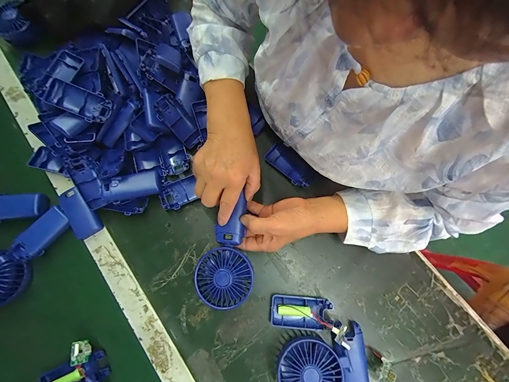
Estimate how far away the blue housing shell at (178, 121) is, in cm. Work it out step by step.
Opposite edges: (158, 98), (198, 143)
Physical size ≈ 10.7 cm
Size in the image = √((198 − 158)² + (143 − 98)²) = 60 px
Focal length ≈ 250 px
Distance from the camera = focal length × physical size ÷ size in the image = 250 × 10.7 ÷ 60 = 44.6 cm
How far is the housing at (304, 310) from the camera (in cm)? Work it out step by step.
Opposite edges: (270, 303), (333, 308)
Physical size ≈ 9.9 cm
Size in the image = √((333 − 270)² + (308 − 303)²) = 63 px
Distance from the camera = focal length × physical size ÷ size in the image = 250 × 9.9 ÷ 63 = 39.3 cm
